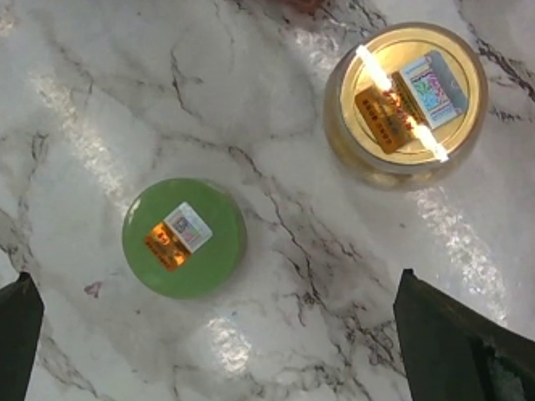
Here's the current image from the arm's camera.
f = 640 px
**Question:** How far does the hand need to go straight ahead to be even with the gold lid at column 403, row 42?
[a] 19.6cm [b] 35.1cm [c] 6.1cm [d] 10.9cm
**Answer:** c

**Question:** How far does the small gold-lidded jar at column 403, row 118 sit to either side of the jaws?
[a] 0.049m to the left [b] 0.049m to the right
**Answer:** b

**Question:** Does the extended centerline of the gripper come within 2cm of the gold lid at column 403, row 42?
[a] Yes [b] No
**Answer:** b

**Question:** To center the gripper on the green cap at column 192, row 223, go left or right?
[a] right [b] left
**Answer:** b

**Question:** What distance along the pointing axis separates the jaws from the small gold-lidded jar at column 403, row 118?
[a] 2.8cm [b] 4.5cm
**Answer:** b

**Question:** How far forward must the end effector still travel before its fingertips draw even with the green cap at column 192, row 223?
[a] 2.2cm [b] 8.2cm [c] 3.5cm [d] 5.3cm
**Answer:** b

